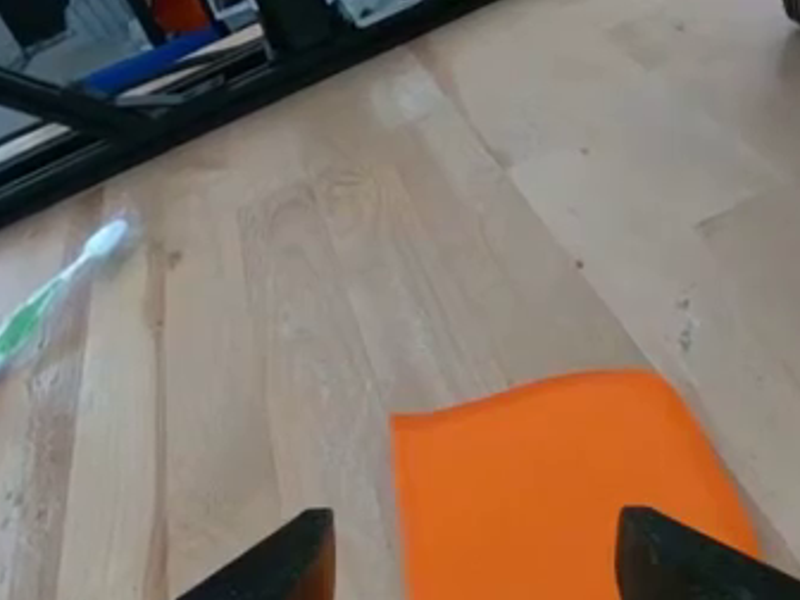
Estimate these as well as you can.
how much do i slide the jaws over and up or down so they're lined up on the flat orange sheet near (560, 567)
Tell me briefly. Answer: Slide 3.6 cm right and 6.6 cm down.
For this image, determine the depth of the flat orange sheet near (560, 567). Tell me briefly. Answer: Roughly 22.2 cm.
